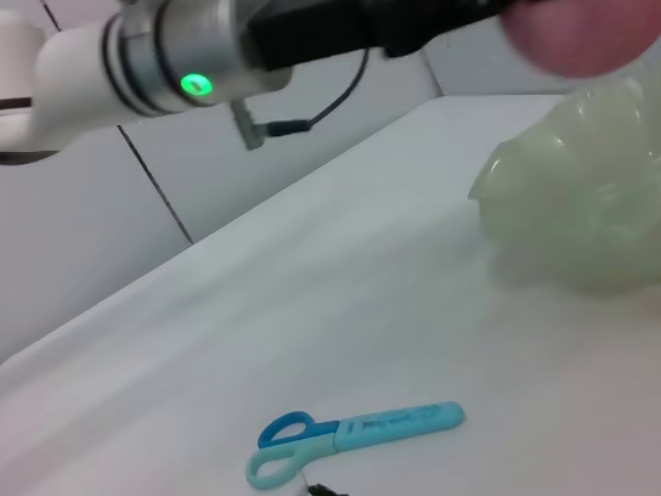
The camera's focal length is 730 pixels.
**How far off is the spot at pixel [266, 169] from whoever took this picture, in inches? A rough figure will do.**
34 inches.

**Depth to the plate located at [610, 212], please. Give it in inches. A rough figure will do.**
18 inches.

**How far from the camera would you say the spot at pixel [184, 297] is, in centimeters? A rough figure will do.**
69 centimeters.

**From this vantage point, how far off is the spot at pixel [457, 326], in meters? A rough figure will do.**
0.43 meters.

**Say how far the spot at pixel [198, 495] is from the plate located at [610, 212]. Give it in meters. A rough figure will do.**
0.30 meters.

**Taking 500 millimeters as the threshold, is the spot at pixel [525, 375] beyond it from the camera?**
Nope.

